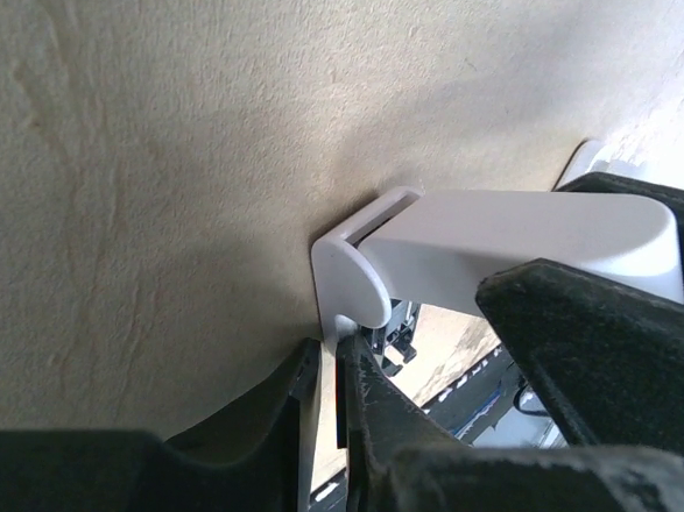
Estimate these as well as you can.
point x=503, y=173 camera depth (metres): 0.19
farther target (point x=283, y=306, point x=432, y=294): point x=283, y=306
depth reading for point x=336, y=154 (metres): 0.11
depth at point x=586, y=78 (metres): 0.20
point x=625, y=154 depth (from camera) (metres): 0.31
